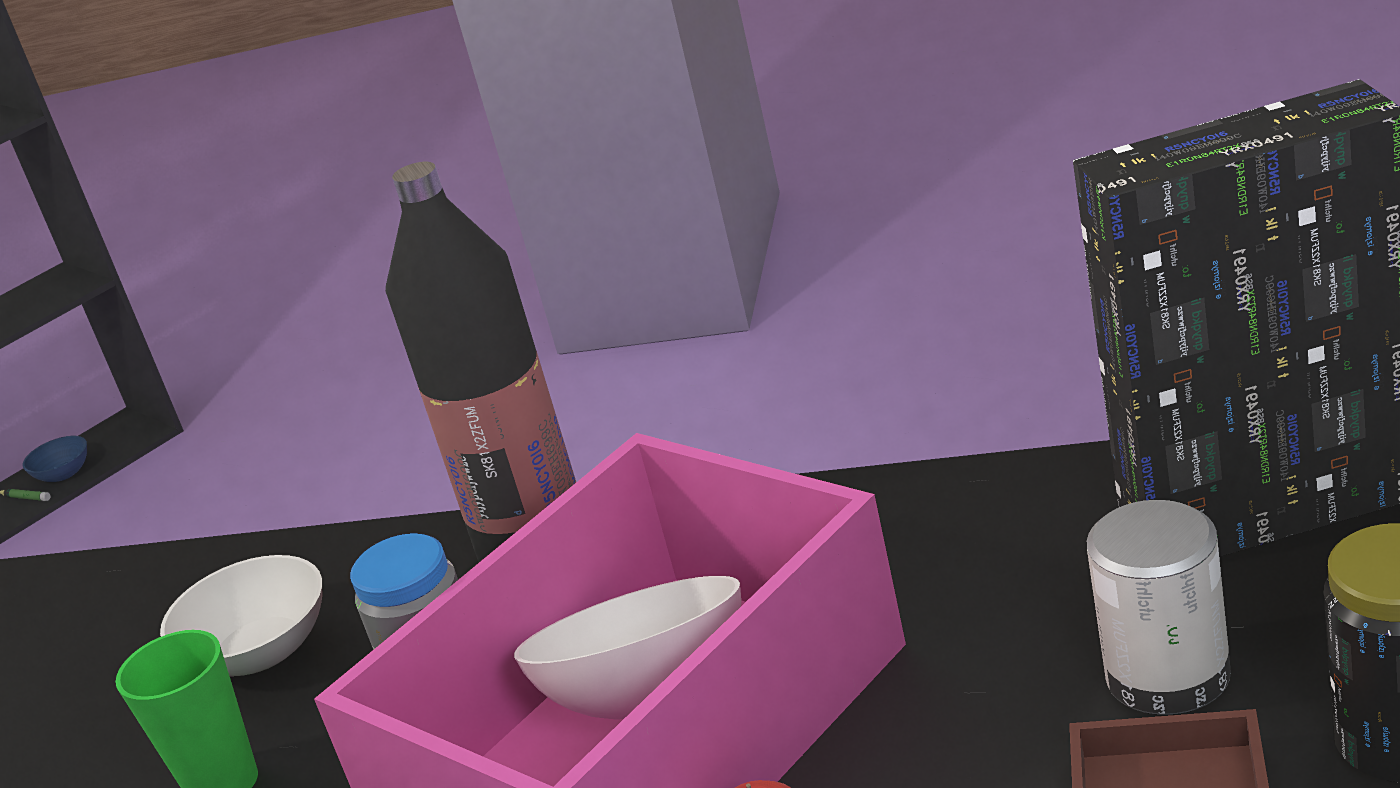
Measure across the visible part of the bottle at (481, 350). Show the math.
Actual size ≈ 8.5 cm
Endpoints: (414, 373), (530, 334)
Apparent size = √((530 − 414)² + (373 − 334)²) = 122 px
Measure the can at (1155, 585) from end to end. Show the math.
Actual size ≈ 12.6 cm
Endpoints: (1147, 500), (1169, 714)
Apparent size = √((1169 − 1147)² + (714 − 500)²) = 215 px
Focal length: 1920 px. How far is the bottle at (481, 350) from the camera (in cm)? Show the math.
Depth = focal length × actual size ÷ apparent size = 1920 × 8.5 ÷ 122 = 133.8 cm
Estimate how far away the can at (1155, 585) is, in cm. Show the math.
Depth = focal length × actual size ÷ apparent size = 1920 × 12.6 ÷ 215 = 112.5 cm
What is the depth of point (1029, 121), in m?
3.353
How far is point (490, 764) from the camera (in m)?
1.048
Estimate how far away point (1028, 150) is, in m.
3.254
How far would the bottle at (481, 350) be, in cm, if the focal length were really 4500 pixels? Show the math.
Depth = focal length × actual size ÷ apparent size = 4500 × 8.5 ÷ 122 = 313.5 cm
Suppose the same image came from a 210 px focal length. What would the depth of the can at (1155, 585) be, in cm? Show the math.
Depth = focal length × actual size ÷ apparent size = 210 × 12.6 ÷ 215 = 12.3 cm
